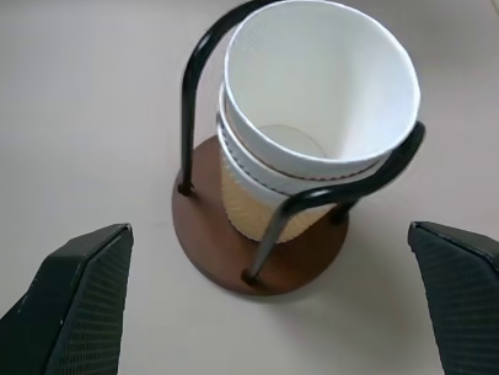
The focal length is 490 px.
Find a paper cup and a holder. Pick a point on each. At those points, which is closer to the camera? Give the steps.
Paper cup: pixel (322, 92), depth ≈ 21.8 cm
Holder: pixel (304, 261), depth ≈ 27.9 cm
Comparison: 21.8 < 27.9
Answer: paper cup
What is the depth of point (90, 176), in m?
0.299
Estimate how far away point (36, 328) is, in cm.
6.4
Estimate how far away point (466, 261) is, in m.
0.082
